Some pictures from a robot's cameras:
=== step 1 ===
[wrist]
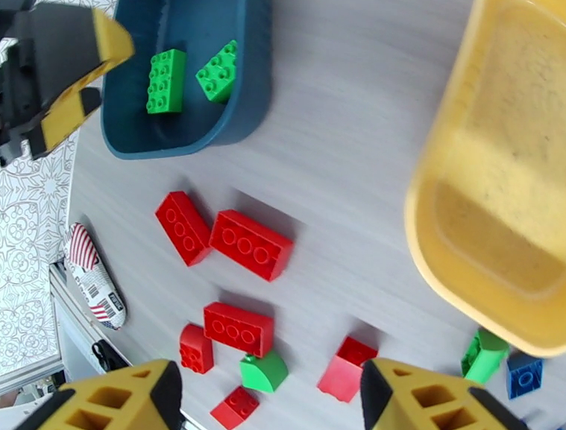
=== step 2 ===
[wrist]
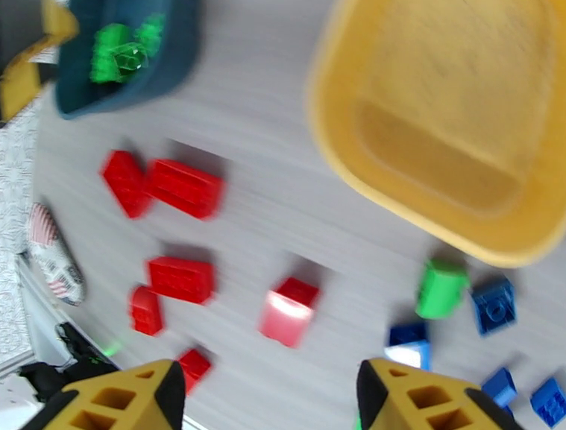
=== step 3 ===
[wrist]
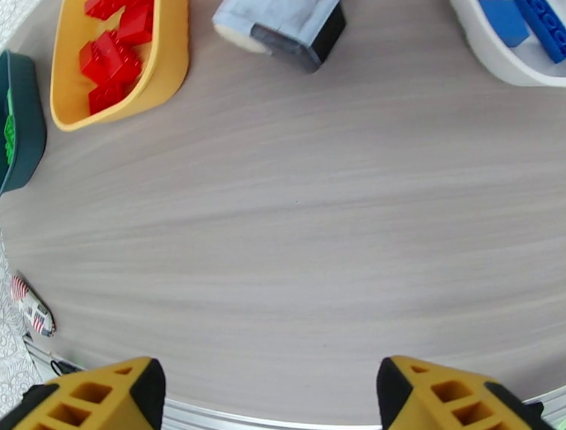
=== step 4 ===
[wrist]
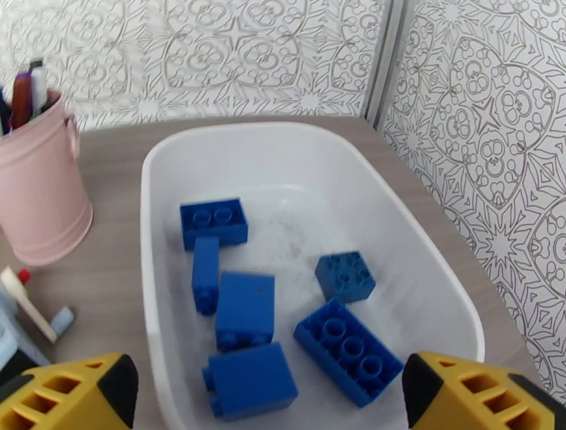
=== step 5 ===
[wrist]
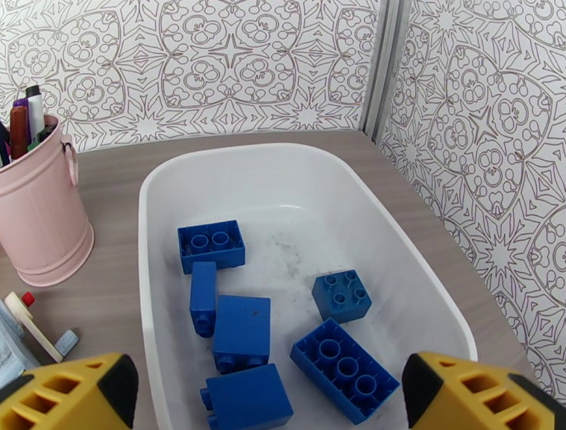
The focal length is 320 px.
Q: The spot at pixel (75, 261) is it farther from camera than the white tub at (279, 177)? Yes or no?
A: no
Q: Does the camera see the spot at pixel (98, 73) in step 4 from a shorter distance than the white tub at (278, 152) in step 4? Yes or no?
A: no
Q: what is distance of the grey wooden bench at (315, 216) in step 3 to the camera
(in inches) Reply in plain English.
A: It's 9.6 inches away.
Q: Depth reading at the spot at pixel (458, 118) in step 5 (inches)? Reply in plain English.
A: Approximately 13.0 inches.
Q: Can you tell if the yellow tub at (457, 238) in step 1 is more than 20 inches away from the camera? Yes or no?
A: no
